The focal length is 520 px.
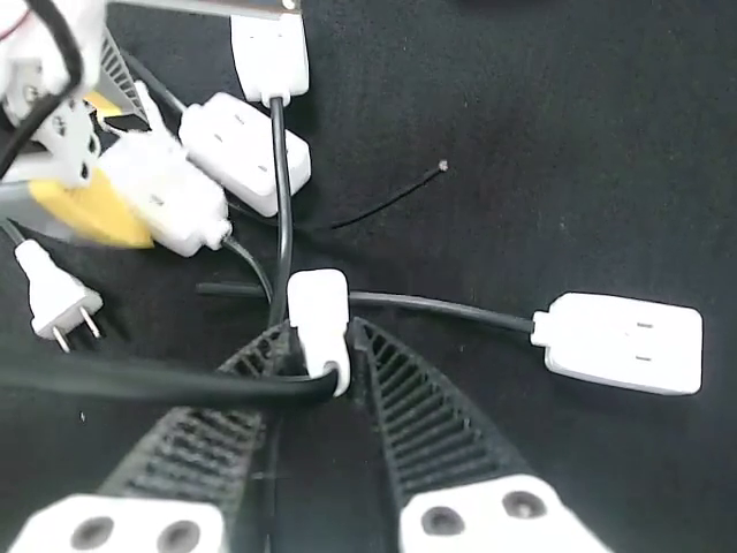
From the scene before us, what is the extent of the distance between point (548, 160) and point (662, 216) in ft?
0.164

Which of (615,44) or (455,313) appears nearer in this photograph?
(455,313)

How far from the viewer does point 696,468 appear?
0.187m

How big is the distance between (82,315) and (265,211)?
8.0 centimetres

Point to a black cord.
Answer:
(282,173)

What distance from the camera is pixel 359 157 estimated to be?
0.222 meters

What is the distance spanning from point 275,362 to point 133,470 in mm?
36

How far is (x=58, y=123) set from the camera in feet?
0.463

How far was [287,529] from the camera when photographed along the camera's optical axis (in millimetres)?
184

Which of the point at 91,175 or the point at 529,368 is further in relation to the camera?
the point at 529,368

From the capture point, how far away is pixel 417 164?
0.221 m

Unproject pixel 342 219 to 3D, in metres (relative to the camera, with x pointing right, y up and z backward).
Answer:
(-0.008, 0.020, -0.215)

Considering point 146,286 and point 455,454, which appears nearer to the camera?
point 455,454

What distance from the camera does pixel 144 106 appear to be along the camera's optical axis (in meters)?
0.214

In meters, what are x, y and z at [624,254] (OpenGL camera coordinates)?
(0.104, 0.006, -0.208)

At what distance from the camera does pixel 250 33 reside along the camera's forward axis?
213 mm

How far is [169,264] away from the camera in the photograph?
0.211 metres

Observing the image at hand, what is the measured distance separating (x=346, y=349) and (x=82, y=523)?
0.065 metres
